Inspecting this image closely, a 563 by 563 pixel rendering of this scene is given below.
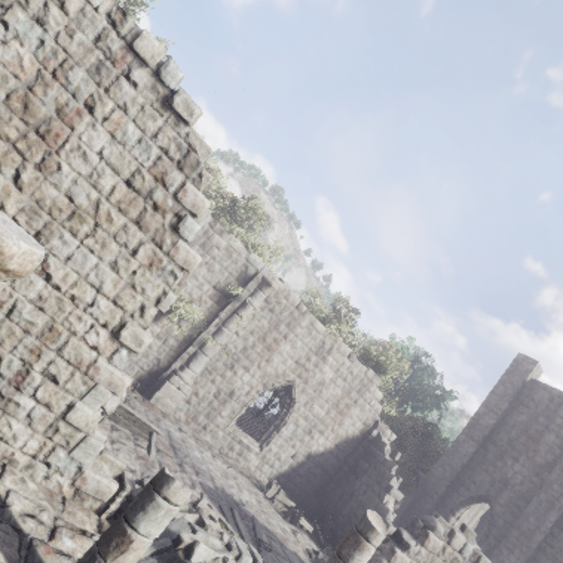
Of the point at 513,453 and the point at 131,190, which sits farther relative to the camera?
the point at 513,453

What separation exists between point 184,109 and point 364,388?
17.0m

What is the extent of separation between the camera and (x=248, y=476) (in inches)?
783

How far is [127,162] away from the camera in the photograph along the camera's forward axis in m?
8.22

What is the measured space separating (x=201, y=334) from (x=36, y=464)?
34.3 feet

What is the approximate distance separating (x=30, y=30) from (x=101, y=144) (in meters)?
1.90

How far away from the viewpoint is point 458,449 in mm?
26703

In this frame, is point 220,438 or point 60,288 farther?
point 220,438

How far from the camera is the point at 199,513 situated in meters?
10.0

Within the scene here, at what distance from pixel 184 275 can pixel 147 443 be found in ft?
21.7

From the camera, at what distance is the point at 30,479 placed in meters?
8.34

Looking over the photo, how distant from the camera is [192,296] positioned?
61.3 feet

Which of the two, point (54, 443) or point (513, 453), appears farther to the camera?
point (513, 453)

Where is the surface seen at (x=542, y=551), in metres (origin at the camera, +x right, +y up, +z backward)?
(12.43, -12.85, -21.96)

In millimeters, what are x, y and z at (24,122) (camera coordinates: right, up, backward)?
(-4018, 2484, -7627)

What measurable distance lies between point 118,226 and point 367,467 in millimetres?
17611

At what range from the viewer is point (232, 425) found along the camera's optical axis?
2003cm

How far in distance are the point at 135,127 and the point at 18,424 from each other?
214 inches

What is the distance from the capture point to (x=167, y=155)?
27.6 ft

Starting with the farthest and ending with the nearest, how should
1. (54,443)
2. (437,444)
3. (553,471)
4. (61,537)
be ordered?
(437,444)
(553,471)
(54,443)
(61,537)

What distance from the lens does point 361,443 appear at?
22.4 m

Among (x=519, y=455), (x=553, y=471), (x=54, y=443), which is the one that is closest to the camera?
(x=54, y=443)

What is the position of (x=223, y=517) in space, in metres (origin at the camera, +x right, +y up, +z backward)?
(-1.56, -6.42, -12.83)
